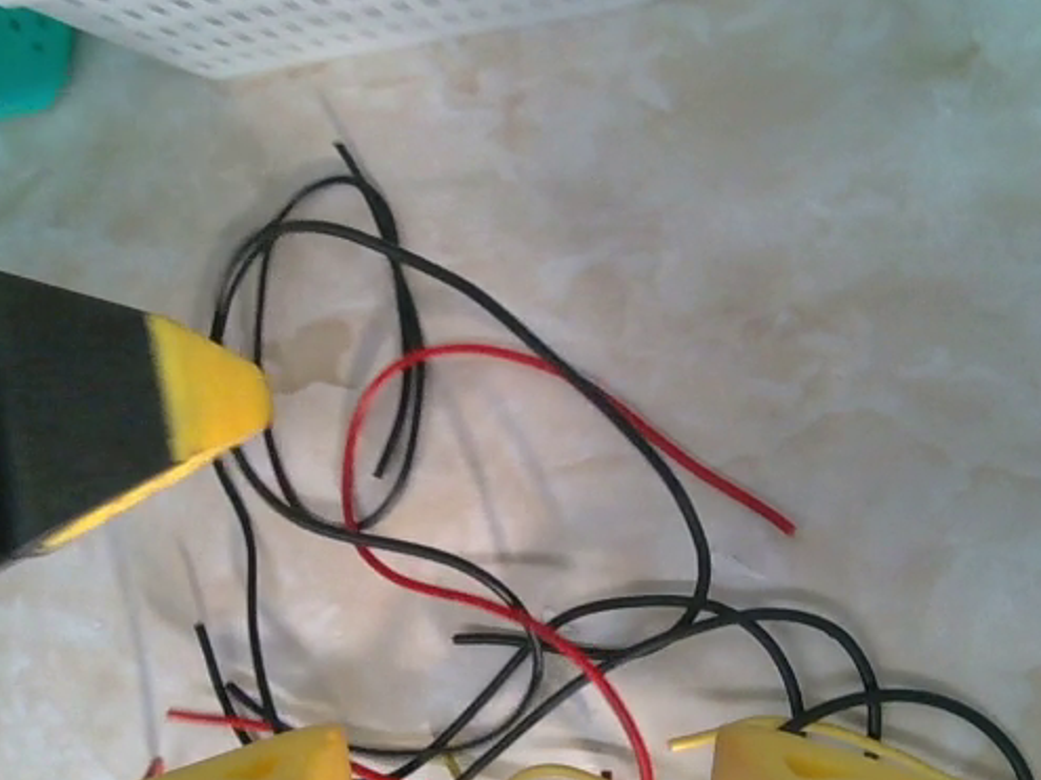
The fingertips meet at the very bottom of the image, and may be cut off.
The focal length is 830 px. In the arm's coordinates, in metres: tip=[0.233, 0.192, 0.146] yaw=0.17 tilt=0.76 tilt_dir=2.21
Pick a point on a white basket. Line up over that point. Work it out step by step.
White basket: pixel (223, 9)
Where the gripper would land: (732, 690)
Error right in the image ≈ -0.136 m
Error up in the image ≈ 0.206 m
Image right, in the arm's axes = (cos(yaw), sin(yaw)) = (cos(0.17), sin(0.17)) = (0.986, 0.169)
Image up, in the arm's axes = (-sin(yaw), cos(yaw)) = (-0.169, 0.986)
Move = error right × image right + error up × image up = -0.136 × (0.986, 0.169) + 0.206 × (-0.169, 0.986) = (-0.169, 0.180) m
Target = tip + move = (0.233, 0.192) + (-0.169, 0.180) = (0.064, 0.372) m
Distance to move = √((-0.169)² + 0.180²) = 0.247 m
Lined up before moving (within 0.02 m)? 0.247 ≥ 0.02, so no
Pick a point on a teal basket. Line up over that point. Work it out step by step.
Teal basket: pixel (13, 55)
Where the gripper would land: (732, 690)
Error right in the image ≈ -0.271 m
Error up in the image ≈ 0.246 m
Image right, in the arm's axes = (cos(yaw), sin(yaw)) = (cos(0.17), sin(0.17)) = (0.986, 0.169)
Image up, in the arm's axes = (-sin(yaw), cos(yaw)) = (-0.169, 0.986)
Move = error right × image right + error up × image up = -0.271 × (0.986, 0.169) + 0.246 × (-0.169, 0.986) = (-0.309, 0.197) m
Target = tip + move = (0.233, 0.192) + (-0.309, 0.197) = (-0.076, 0.389) m
Distance to move = √((-0.309)² + 0.197²) = 0.366 m
Lined up before moving (within 0.02 m)? 0.366 ≥ 0.02, so no
